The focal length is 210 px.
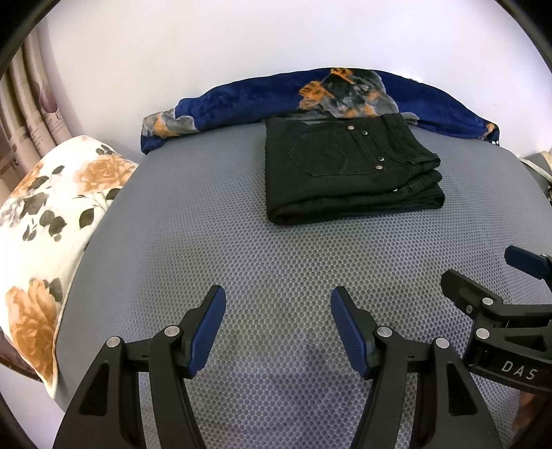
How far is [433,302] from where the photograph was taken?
0.17m

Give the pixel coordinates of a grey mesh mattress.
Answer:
(206,214)

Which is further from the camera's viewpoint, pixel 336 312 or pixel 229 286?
pixel 229 286

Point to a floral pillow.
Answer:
(45, 221)

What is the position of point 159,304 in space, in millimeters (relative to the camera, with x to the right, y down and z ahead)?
(-138, 84, 213)

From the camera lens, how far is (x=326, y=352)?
16.5 centimetres

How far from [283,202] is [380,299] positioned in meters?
0.15

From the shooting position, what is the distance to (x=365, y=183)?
23.6 cm

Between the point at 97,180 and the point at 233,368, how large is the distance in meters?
0.51

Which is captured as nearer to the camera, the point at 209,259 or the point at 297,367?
the point at 297,367

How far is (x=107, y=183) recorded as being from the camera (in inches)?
15.07

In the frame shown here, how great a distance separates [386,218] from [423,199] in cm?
6.6

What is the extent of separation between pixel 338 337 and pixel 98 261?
0.38 metres

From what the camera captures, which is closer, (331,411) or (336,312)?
(336,312)

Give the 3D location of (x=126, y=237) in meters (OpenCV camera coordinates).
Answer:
(-0.248, 0.008, 0.288)

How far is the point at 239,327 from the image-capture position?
190mm

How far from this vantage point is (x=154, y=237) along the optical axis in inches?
10.94

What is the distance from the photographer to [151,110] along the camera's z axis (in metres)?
0.48

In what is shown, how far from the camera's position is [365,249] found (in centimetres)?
22.1
